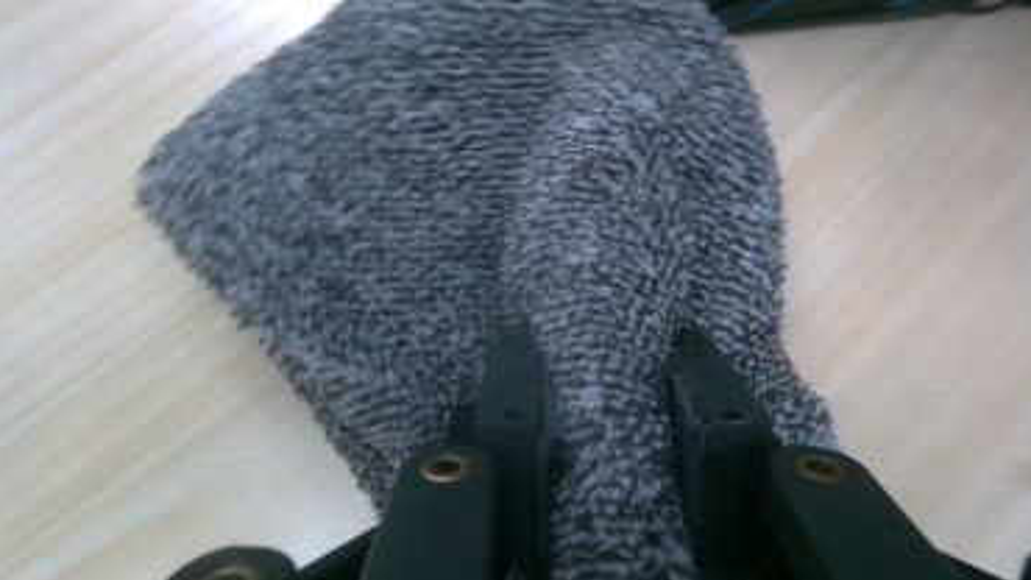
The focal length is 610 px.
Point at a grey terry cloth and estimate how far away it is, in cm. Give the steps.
Location: (483, 163)
Edge pixels: (349, 461), (764, 137)
Size in the image = sqrt((764 - 349)^2 + (461 - 137)^2) = 526 px
Actual size ≈ 8.2 cm
Depth = focal length * actual size / size in the image = 610 * 8.2 / 526 = 9.5 cm
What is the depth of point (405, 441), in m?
0.086
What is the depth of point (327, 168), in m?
0.092
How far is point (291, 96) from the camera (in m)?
0.094
